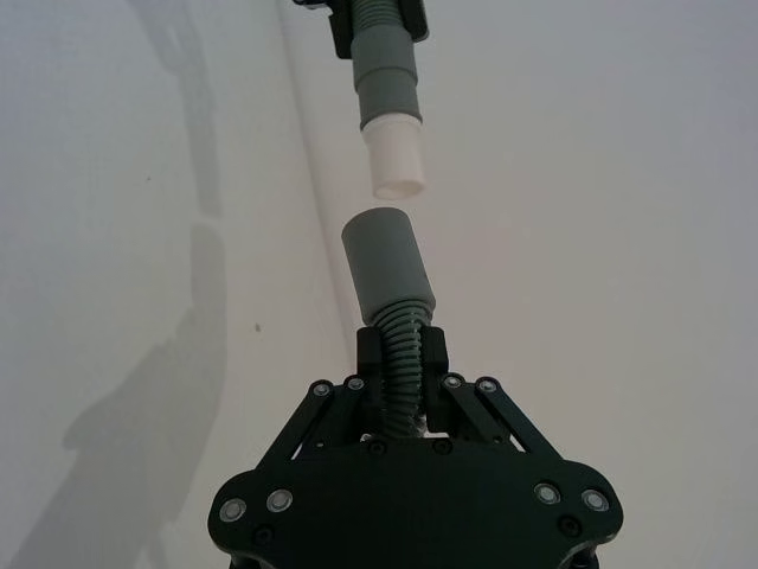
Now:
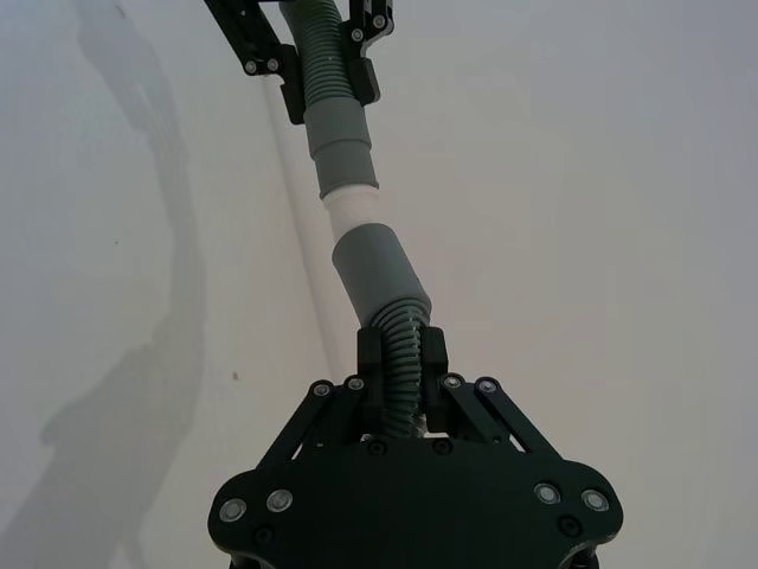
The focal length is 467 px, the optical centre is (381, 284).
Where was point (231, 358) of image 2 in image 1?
[255, 308]
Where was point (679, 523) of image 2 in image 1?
[684, 501]
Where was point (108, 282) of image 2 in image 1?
[141, 217]
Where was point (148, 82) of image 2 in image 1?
[181, 25]
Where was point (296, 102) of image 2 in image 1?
[344, 33]
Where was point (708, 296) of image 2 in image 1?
[726, 279]
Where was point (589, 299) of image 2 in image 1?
[605, 277]
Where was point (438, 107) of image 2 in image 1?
[462, 78]
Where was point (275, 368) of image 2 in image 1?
[295, 323]
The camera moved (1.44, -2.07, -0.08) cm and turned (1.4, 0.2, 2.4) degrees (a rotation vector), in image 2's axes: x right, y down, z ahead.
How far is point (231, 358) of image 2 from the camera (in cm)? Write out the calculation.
In image 1: (255, 308)
Lens distortion: small
Corrected for the turn = (255, 308) rotated by (-1.4, -0.2, -2.4) degrees = (254, 325)
Shift in y = 325 − 358 = -33 px
Pixels from centre = 325 − 284 = 41 px
Depth = (focal length × move down − pixels from centre × move ahead) ÷ shift = (467 × (-2.07) − 41 × (-0.08)) ÷ (-33) = (-966.69 − (-3.28)) ÷ (-33) = -963.41 ÷ (-33) = 29.2 cm
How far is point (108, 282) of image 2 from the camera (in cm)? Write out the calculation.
In image 1: (141, 217)
Lens distortion: small
Corrected for the turn = (141, 217) rotated by (-1.4, -0.2, -2.4) degrees = (137, 239)
Shift in y = 239 − 282 = -43 px
Pixels from centre = 239 − 284 = -45 px
Depth = (focal length × move down − pixels from centre × move ahead) ÷ shift = (467 × (-2.07) − (-45) × (-0.08)) ÷ (-43) = (-966.69 − 3.6) ÷ (-43) = -970.29 ÷ (-43) = 22.6 cm
